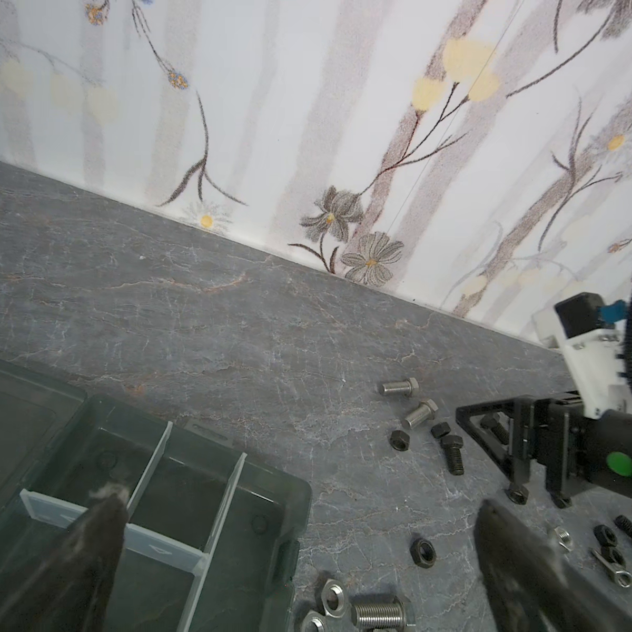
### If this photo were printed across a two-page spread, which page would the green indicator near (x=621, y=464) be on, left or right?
Right

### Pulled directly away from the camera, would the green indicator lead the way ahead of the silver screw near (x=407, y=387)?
No

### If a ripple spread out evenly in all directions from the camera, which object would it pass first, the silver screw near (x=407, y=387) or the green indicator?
The green indicator

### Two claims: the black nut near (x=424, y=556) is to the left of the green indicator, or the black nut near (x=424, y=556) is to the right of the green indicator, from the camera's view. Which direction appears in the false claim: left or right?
Right

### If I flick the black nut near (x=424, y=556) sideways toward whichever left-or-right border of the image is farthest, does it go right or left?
Left

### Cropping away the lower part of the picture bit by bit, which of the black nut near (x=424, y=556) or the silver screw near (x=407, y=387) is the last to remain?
The silver screw

